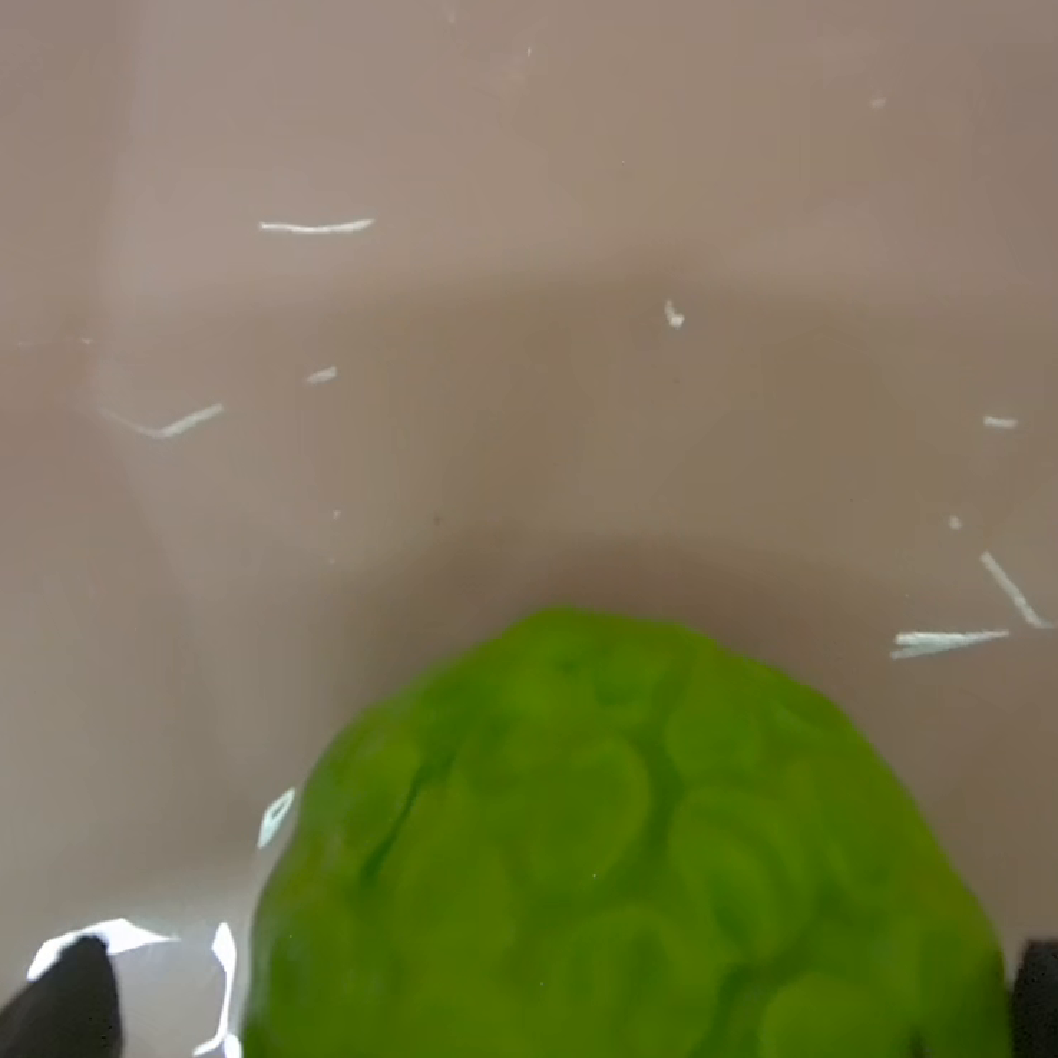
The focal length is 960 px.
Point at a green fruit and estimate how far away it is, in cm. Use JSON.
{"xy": [608, 819], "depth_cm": 8.3}
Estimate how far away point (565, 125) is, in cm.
9.0
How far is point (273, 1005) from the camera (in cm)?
8.5
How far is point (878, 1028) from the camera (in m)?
0.08
